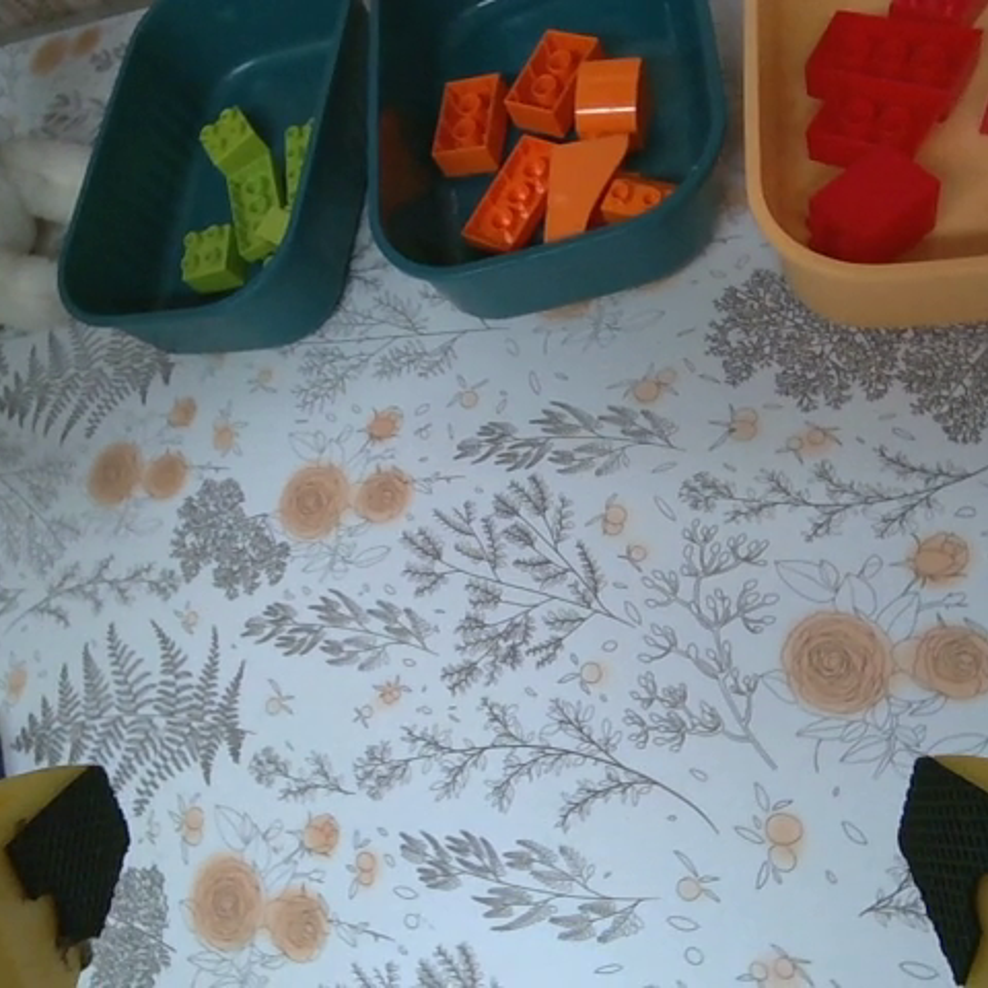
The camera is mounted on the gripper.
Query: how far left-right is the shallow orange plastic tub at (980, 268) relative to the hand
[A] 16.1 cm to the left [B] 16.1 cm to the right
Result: B
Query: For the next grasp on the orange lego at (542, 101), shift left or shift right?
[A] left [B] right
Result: B
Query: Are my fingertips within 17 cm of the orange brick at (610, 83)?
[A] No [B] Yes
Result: A
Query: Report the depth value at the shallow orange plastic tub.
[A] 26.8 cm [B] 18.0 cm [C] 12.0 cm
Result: A
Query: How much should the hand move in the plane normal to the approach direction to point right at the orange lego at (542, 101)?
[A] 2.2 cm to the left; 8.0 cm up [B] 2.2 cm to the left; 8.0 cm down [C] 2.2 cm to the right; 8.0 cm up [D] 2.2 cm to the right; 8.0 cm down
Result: C
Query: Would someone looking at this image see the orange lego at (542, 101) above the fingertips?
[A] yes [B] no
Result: A
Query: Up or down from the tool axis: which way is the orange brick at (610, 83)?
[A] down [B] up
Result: B
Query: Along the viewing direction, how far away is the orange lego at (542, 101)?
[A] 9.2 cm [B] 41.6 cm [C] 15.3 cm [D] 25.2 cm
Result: B
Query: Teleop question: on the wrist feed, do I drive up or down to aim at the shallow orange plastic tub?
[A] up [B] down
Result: A
